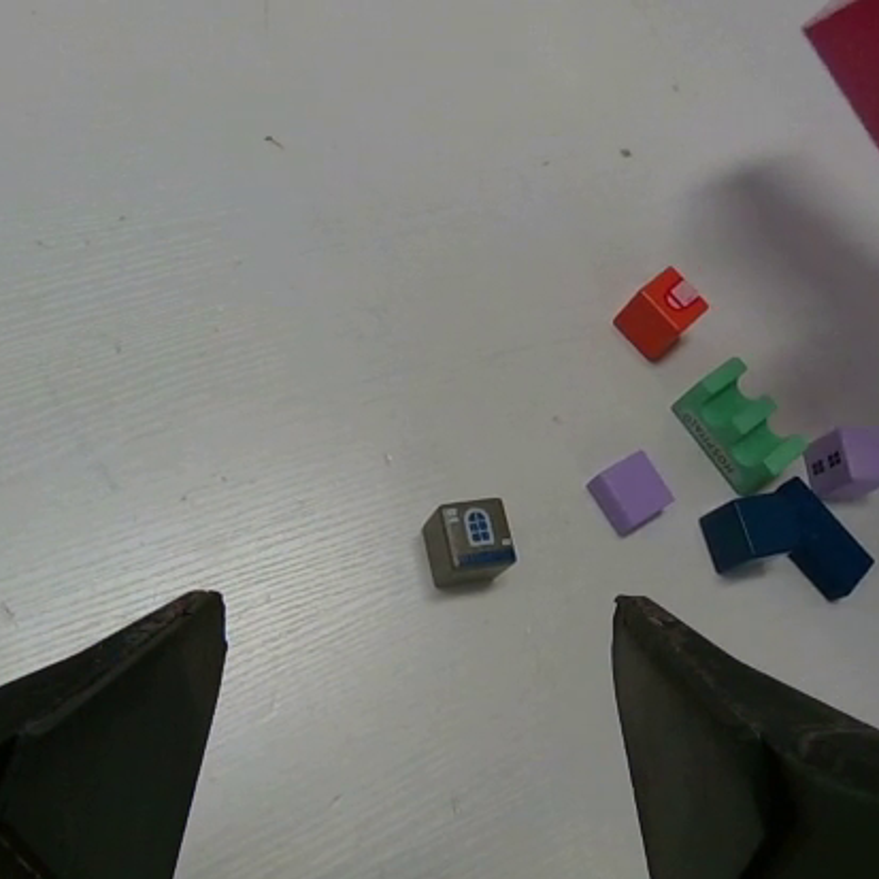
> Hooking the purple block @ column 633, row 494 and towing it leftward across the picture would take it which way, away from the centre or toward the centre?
Toward the centre.
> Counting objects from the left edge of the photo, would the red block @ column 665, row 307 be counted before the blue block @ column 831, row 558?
Yes.
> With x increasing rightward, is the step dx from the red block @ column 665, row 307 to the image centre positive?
No.
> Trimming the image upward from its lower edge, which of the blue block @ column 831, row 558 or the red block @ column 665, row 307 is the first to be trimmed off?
The blue block.
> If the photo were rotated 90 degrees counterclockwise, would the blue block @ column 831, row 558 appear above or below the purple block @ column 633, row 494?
Above.
